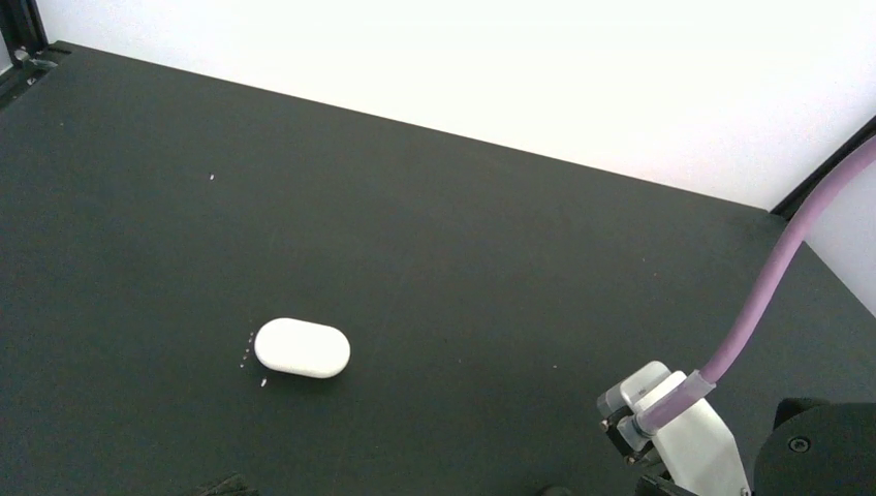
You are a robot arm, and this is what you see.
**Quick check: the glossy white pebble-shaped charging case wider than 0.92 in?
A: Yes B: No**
A

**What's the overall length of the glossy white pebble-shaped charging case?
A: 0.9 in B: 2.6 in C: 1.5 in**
B

